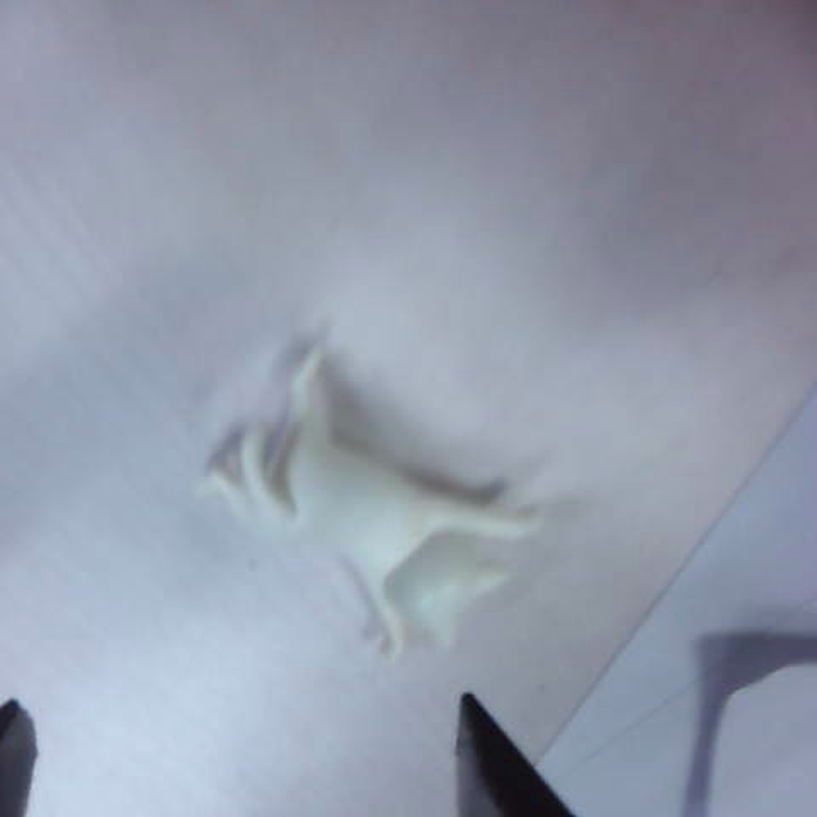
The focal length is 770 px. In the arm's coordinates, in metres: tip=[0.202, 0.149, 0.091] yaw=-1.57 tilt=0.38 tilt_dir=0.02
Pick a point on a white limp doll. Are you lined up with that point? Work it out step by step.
White limp doll: pixel (366, 509)
Going straight down, the gripper lands at: (287, 531)
Gap right in the image ≈ 0.016 m
Gap up in the image ≈ 0.005 m
Image right, in the arm's axes = (cos(yaw), sin(yaw)) = (cos(-1.57), sin(-1.57)) = (0.001, -1.000)
Image up, in the arm's axes = (-sin(yaw), cos(yaw)) = (1.000, 0.001)
Move = gap right × image right + gap up × image up = 0.016 × (0.001, -1.000) + 0.005 × (1.000, 0.001) = (0.005, -0.016) m
Goal = tip + move = (0.202, 0.149) + (0.005, -0.016) = (0.207, 0.133) m
Length of the move = √(0.005² + (-0.016)²) = 0.017 m
Lined up (within 0.02 m)? 0.017 < 0.02, so yes
